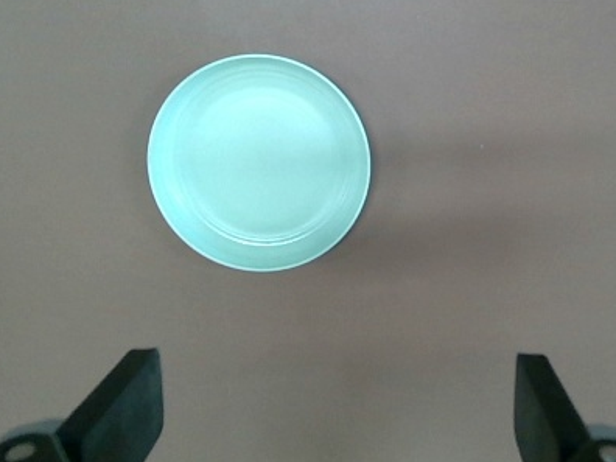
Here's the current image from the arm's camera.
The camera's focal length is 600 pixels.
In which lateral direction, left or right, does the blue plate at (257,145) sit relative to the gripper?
From what I can see, left.

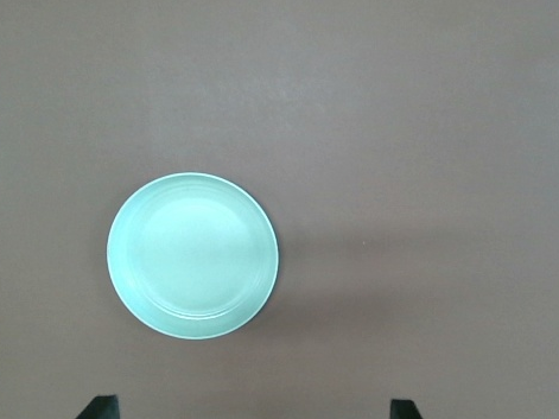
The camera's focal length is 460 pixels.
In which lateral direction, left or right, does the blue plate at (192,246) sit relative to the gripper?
From what I can see, left.

